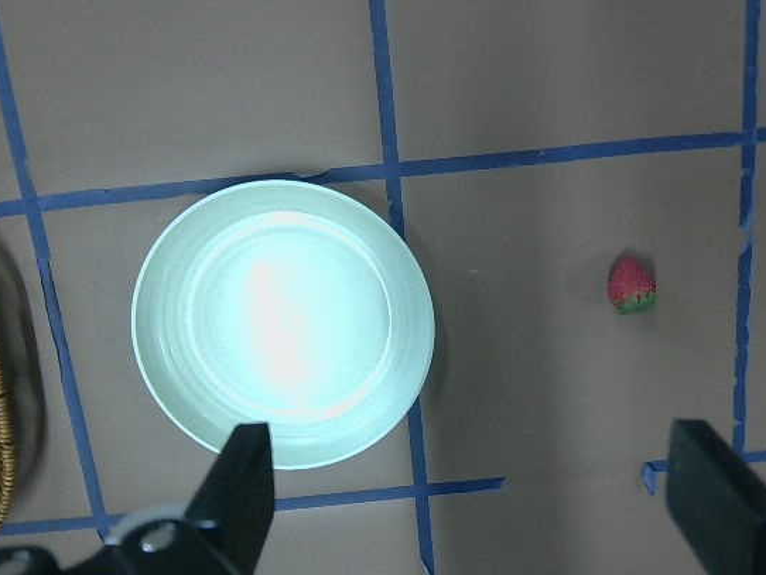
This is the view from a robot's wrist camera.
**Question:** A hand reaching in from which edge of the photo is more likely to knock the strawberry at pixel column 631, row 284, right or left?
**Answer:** Right

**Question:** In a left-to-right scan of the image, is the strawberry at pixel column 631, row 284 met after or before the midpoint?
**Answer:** After

